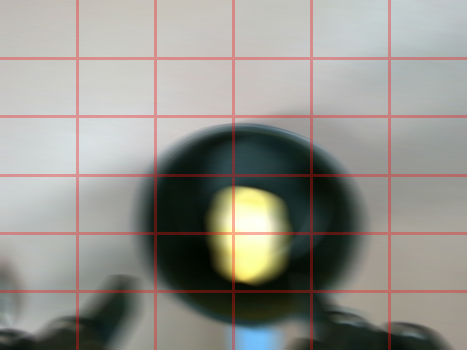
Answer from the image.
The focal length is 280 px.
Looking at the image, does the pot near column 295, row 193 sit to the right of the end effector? yes
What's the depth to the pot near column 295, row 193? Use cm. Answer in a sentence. It's roughly 28.8 cm from the lens.
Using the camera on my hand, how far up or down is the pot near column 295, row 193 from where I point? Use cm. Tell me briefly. Target offset 2.7 cm up.
